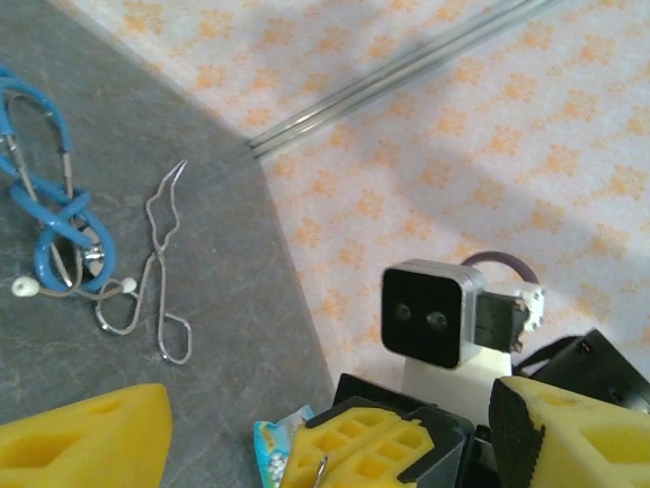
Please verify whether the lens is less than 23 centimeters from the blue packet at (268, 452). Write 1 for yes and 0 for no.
0
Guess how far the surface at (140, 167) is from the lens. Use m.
0.470 meters or so.
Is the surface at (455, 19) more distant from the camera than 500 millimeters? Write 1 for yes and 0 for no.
1
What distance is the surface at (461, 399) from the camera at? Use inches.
I'd say 7.9 inches.
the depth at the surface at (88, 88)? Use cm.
Somewhere near 44.3 centimeters.
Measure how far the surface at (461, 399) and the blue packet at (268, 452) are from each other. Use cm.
Roughly 29.6 centimeters.
